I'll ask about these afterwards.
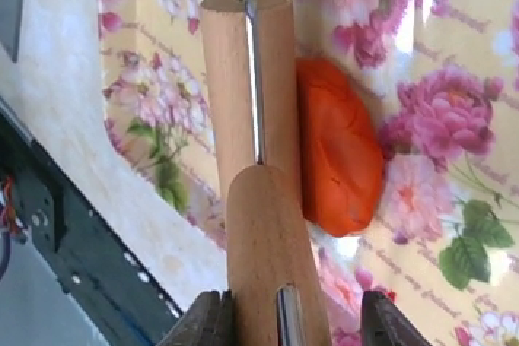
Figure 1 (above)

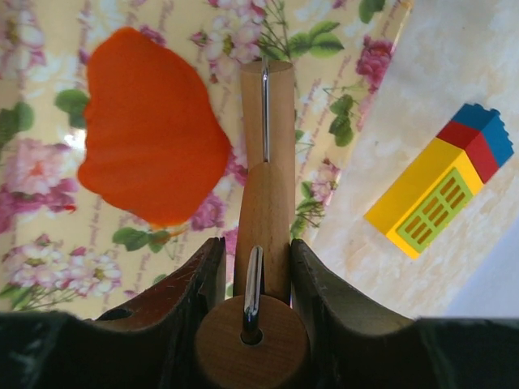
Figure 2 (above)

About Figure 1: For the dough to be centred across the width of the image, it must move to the left.
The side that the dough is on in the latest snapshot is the left.
